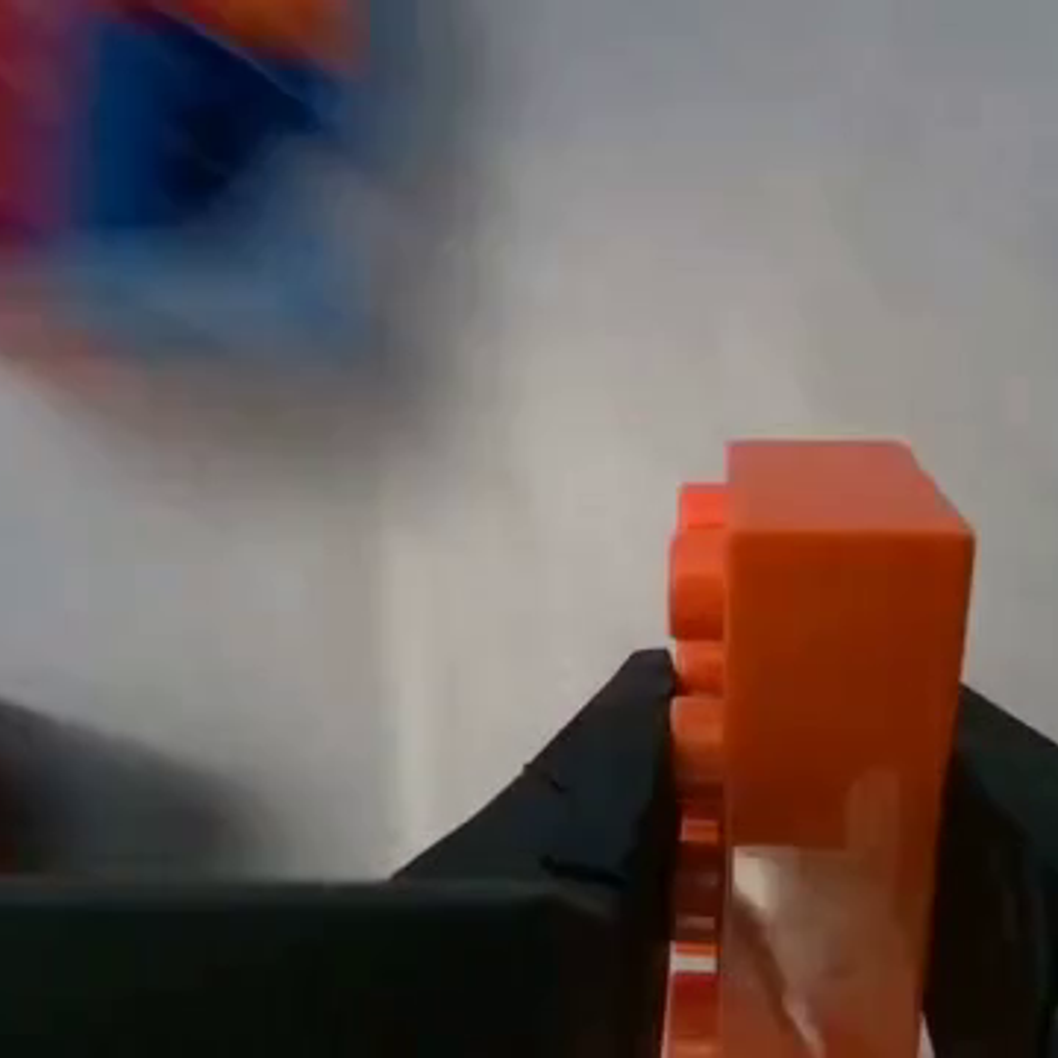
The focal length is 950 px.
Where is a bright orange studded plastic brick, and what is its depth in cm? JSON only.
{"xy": [818, 545], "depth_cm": 7.0}
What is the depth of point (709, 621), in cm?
8.2
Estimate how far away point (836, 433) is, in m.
0.26
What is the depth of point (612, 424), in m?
0.27
